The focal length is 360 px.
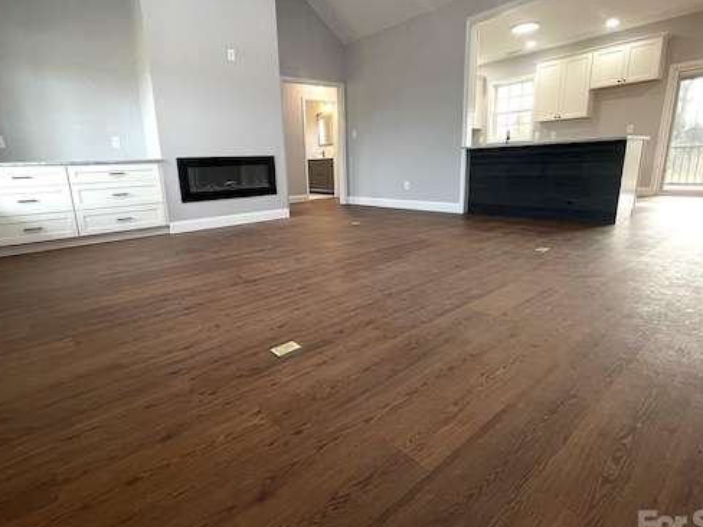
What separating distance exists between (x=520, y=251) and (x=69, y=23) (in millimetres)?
4974

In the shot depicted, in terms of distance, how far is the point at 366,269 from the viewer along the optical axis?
8.17 feet

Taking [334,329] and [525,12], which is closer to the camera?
[334,329]

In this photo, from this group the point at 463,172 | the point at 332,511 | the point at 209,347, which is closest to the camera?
the point at 332,511

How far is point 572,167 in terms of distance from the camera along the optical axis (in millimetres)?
4008

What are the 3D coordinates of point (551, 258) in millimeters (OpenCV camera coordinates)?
(1401, -45, 2675)

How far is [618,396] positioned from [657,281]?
142 cm

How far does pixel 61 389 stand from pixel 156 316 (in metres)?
0.61

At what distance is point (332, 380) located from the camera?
1.25 m

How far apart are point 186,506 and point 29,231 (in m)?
3.57

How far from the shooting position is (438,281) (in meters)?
2.23

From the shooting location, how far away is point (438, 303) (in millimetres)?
1901

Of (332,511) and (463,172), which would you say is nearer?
(332,511)

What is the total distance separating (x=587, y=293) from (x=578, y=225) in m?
2.27

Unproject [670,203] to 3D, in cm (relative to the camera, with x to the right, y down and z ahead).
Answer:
(457, -89, 554)

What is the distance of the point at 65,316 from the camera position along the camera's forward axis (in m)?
1.78

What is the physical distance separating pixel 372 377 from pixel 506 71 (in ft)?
27.3

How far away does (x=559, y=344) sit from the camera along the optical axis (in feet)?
4.88

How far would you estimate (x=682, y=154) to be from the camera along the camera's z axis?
6.40m

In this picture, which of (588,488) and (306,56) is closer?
(588,488)

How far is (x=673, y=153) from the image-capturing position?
6445 millimetres

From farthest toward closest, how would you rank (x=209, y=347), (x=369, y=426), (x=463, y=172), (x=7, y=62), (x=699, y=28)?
(x=699, y=28) > (x=463, y=172) > (x=7, y=62) > (x=209, y=347) > (x=369, y=426)

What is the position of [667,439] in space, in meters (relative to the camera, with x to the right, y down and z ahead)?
(0.80, 0.45, 1.01)
